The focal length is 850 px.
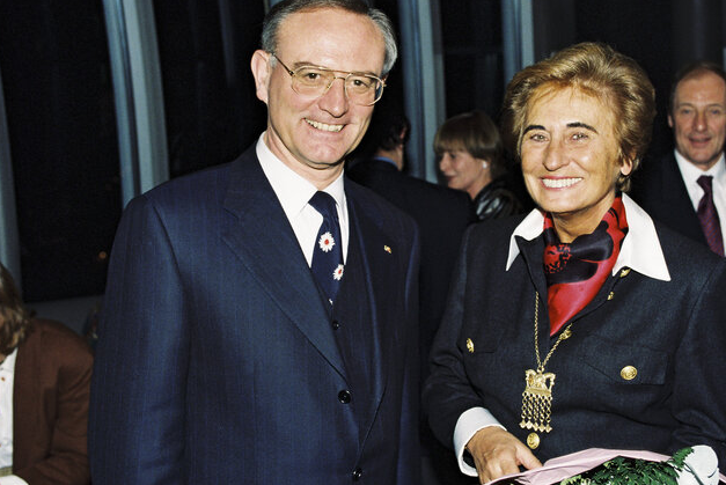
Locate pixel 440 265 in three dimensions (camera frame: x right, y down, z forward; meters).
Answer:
(0.40, 0.12, 4.39)

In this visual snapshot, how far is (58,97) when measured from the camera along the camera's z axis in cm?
597

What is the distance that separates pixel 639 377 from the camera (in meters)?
1.70

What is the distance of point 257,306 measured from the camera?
1645 millimetres

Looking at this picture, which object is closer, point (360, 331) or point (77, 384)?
point (360, 331)

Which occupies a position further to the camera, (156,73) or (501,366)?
(156,73)

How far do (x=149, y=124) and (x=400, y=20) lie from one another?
2964 millimetres

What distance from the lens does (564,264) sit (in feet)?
6.09

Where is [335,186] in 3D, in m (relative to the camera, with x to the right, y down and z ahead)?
(-0.06, -0.12, 1.83)

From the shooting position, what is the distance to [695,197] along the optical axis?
3.32 meters

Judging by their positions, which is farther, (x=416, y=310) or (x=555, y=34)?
(x=555, y=34)

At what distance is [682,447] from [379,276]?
27.9 inches

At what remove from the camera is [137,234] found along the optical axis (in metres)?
1.62

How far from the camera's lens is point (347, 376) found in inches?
67.1

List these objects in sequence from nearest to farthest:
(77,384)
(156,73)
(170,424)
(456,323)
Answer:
1. (170,424)
2. (456,323)
3. (77,384)
4. (156,73)

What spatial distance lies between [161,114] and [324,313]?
4690 millimetres

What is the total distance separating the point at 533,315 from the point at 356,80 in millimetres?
638

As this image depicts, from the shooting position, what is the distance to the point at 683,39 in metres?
7.18

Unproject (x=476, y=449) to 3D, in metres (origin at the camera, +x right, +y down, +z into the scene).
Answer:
(0.23, 0.42, 1.72)

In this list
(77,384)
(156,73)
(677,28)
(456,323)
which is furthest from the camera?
(677,28)

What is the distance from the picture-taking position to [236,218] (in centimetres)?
169

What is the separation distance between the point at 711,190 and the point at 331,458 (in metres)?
2.24

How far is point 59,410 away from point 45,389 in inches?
4.1
